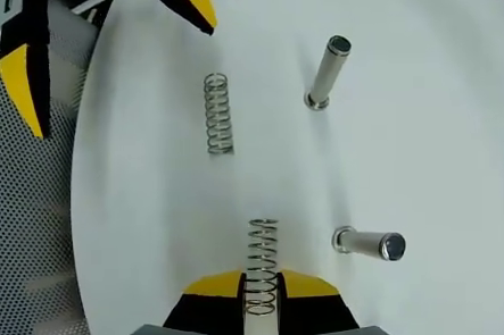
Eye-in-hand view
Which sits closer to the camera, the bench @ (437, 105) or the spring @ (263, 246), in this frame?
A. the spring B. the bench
A
